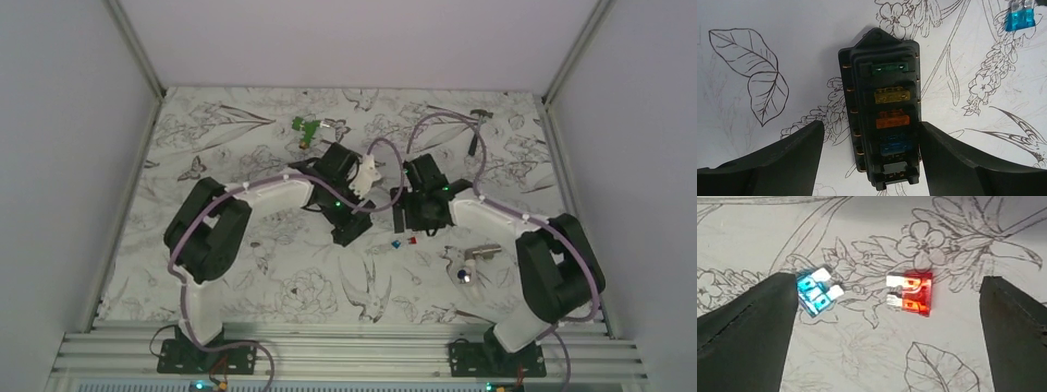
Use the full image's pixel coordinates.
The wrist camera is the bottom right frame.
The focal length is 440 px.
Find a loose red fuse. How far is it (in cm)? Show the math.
Position in the image: (910, 293)
Edge pixels: (888, 293), (931, 293)
Apparent size = 931 - 888 = 43 px
Physical size ~ 1.9 cm
Distance = focal length * physical size / apparent size = 440 * 1.9 / 43 = 19.4 cm
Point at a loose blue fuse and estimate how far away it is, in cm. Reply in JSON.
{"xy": [819, 293], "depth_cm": 18.6}
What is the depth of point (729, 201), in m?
0.18
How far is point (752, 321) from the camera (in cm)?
10.3
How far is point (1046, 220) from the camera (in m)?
0.16
